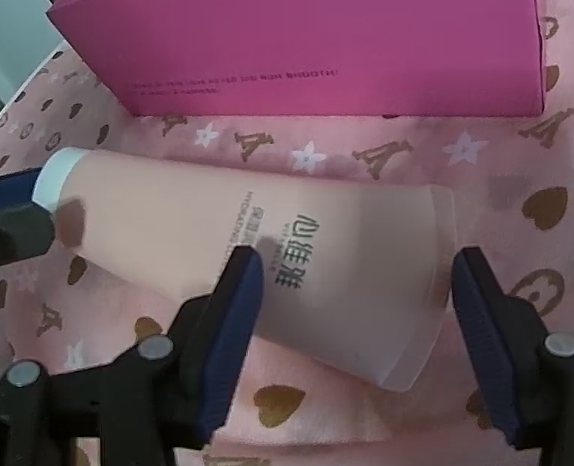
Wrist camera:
From the lens, the cap at (55, 177) is about 18 cm away.
The tube at (342, 265) and the box at (342, 25) sit about 11 cm from each other.
The z-distance from the camera to the tube at (342, 265) is 12 cm.
Measured from the camera, the box at (342, 25) is 18 cm away.
The range from the camera to the point at (219, 418) is 8 cm.
The point at (233, 208) sits 14 cm from the camera.
The camera sees the point at (570, 4) at a depth of 20 cm.
Relative to the camera, the point at (222, 125) sits at a depth of 27 cm.
